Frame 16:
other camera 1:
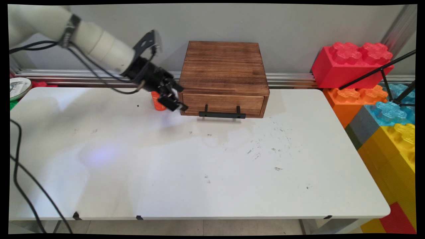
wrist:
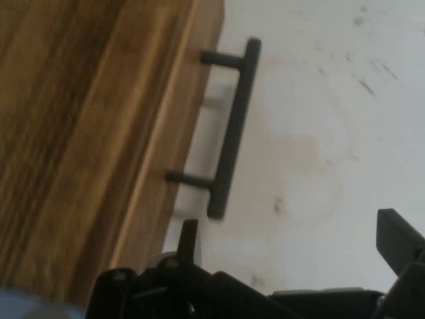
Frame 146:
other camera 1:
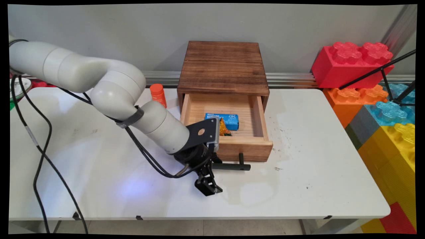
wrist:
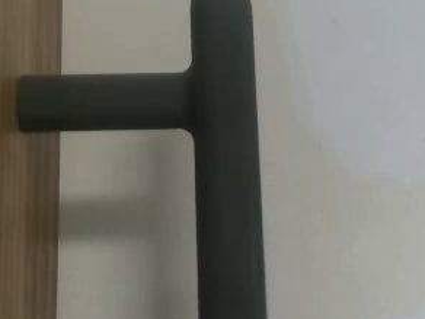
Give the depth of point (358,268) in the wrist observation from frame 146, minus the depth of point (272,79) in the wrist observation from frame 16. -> -18.8 centimetres
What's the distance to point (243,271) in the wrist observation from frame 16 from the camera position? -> about 36.6 centimetres
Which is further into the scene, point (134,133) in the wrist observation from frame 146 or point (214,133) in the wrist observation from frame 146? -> point (134,133) in the wrist observation from frame 146
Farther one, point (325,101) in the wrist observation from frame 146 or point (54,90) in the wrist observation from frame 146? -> point (325,101) in the wrist observation from frame 146
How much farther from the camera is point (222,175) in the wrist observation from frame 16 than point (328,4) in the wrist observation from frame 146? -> 4.5 centimetres
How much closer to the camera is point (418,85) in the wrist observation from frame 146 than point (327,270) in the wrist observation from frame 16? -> 8.4 centimetres
